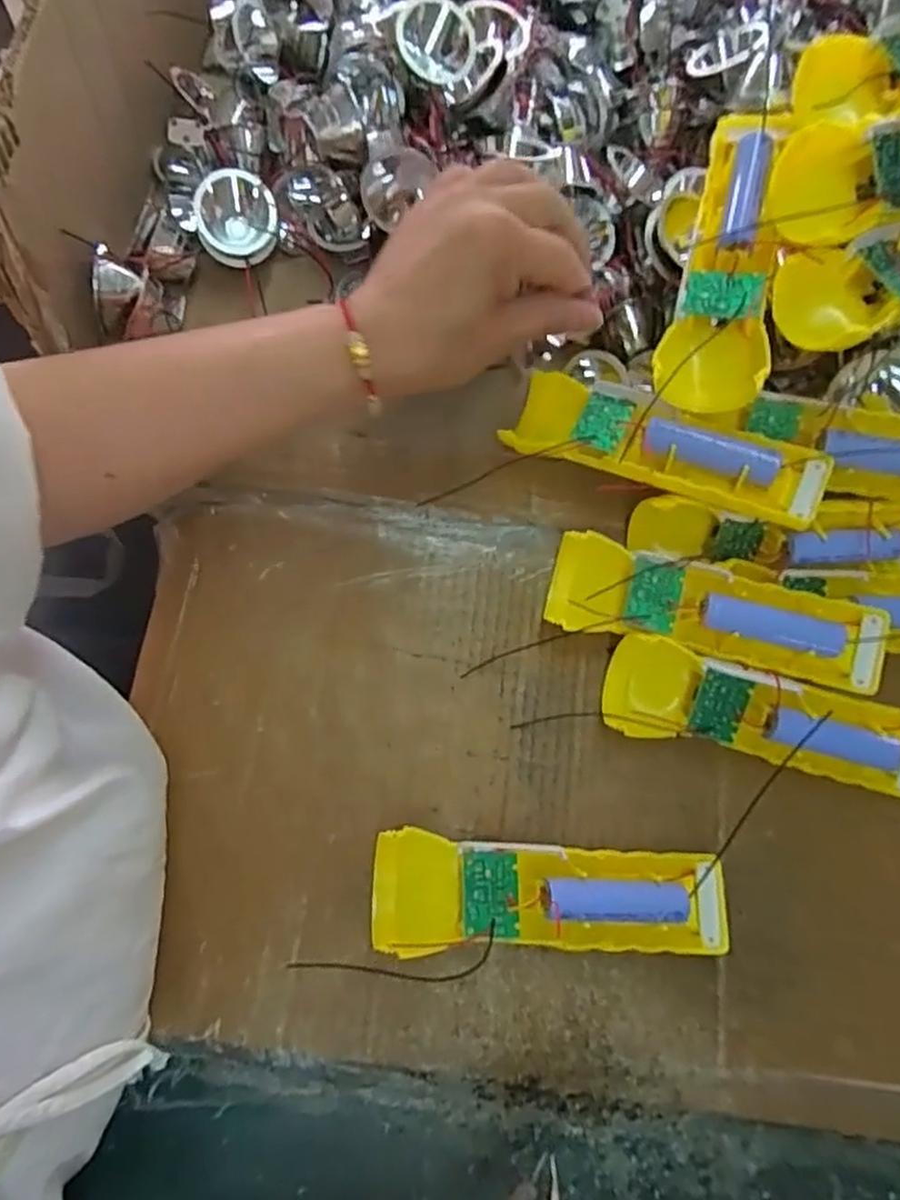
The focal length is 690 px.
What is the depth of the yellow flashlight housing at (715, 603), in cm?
34.3
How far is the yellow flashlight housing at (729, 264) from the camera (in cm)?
35.0
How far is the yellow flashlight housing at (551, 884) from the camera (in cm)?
31.6
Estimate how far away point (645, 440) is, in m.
0.34
